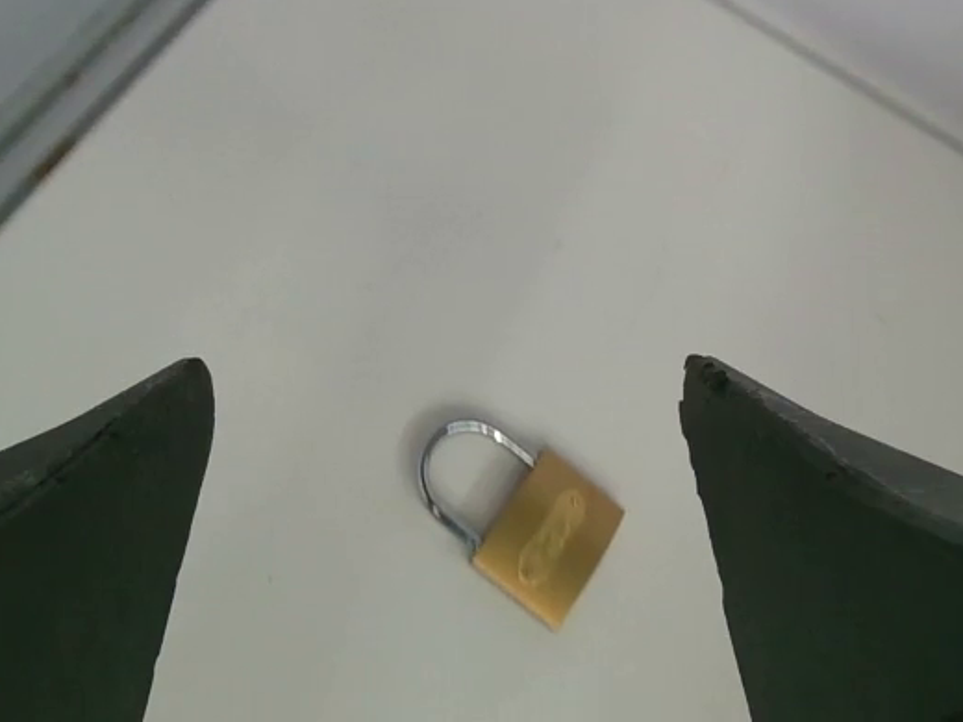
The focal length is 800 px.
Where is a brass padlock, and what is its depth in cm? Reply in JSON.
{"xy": [545, 541], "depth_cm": 36.3}
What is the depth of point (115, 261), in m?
0.38
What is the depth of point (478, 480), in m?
0.38
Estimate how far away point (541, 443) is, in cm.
40.0
